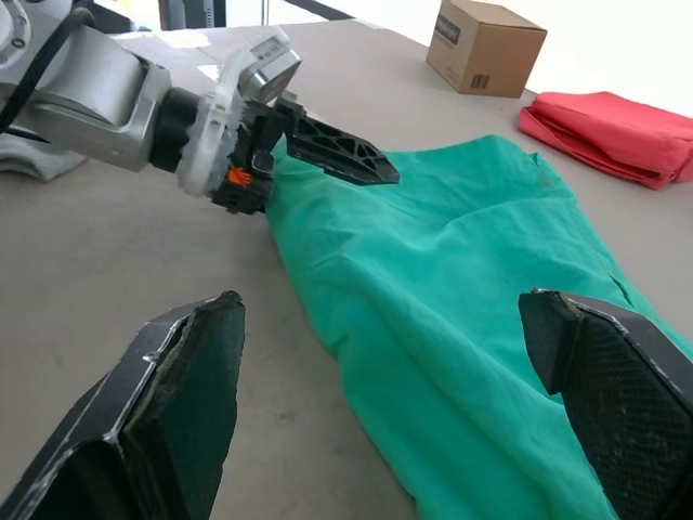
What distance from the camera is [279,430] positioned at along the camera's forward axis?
20.3 centimetres

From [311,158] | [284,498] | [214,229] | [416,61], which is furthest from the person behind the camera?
[416,61]

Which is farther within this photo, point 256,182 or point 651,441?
point 256,182

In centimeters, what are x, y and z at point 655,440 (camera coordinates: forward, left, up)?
(6.2, -4.6, -2.7)

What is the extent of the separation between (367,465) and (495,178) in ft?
0.877

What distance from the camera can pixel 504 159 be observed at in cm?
37.0

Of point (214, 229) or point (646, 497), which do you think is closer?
point (646, 497)

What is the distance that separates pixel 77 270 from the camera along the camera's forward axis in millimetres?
261

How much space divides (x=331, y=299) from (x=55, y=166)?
26.2 centimetres

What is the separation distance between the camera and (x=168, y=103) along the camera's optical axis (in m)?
0.241

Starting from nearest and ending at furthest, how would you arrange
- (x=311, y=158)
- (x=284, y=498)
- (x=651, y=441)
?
(x=651, y=441)
(x=284, y=498)
(x=311, y=158)

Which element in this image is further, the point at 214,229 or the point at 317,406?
the point at 214,229

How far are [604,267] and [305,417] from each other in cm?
23.9

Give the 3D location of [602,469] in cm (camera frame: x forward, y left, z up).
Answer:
(7.3, -4.5, -3.7)

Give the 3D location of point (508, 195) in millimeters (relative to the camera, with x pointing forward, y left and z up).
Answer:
(363, -138, 53)

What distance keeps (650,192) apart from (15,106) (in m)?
0.565

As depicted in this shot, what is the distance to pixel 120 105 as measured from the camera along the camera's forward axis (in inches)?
8.95

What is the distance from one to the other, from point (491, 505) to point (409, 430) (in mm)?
45

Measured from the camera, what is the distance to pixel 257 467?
0.620ft

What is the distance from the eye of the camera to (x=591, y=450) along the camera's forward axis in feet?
0.251

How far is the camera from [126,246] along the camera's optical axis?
28.2 cm

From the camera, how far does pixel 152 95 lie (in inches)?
9.27

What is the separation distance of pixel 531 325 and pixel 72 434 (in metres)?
0.090
